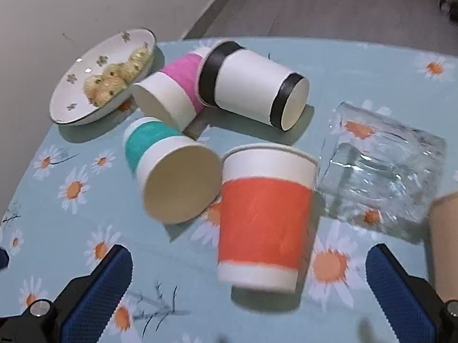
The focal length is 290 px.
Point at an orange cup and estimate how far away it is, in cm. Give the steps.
Location: (267, 217)
Edge pixels: (261, 291), (271, 144)
Size in pixels = √((271 - 261)² + (291 - 144)²) = 147 px
True size ≈ 9.4 cm
Depth = focal length · true size / size in pixels = 290 · 9.4 / 147 = 18.5 cm
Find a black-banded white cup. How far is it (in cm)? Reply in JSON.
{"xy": [253, 84], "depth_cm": 24.9}
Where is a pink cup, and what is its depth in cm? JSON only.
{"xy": [172, 91], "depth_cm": 26.6}
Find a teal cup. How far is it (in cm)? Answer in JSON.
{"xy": [168, 174], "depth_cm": 21.6}
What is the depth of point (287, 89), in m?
0.240
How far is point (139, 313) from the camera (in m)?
0.223
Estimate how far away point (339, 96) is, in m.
0.288
